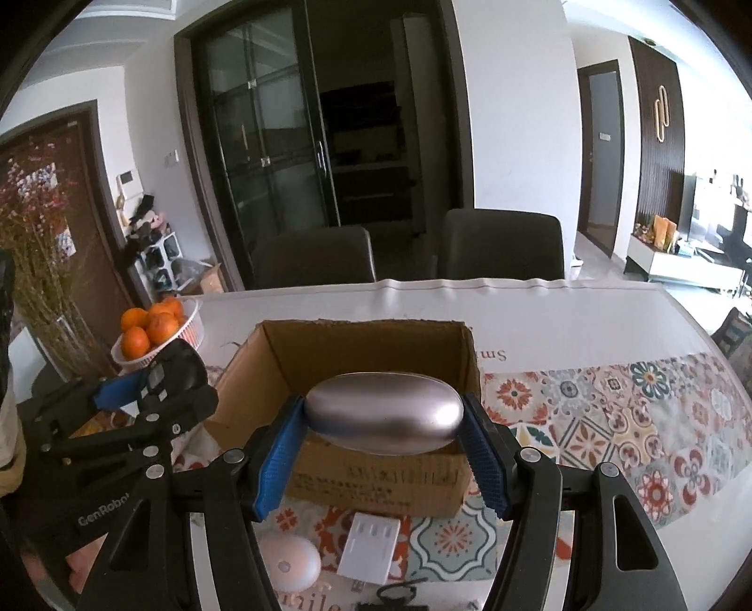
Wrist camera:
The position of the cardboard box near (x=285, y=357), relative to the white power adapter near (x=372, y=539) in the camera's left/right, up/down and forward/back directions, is 10 cm to the left, 17 cm up and 10 cm forward.
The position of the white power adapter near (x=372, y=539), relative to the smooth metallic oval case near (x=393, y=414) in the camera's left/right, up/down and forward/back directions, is 1 cm to the left, 18 cm down and 13 cm forward.
